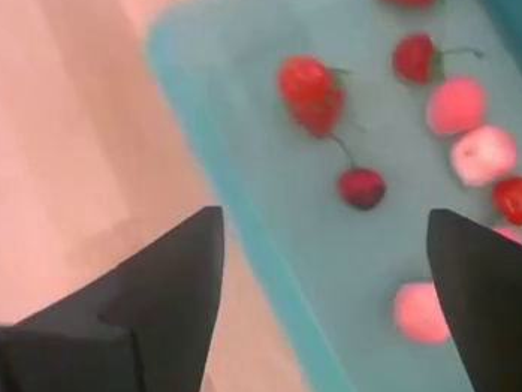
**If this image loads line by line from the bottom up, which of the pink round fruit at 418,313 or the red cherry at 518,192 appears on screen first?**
the pink round fruit

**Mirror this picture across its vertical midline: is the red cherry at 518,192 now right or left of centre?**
left

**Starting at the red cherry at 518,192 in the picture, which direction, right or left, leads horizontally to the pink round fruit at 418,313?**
left

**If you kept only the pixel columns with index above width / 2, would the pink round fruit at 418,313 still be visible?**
yes

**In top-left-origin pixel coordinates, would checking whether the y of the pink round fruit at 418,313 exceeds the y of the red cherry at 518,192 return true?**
yes

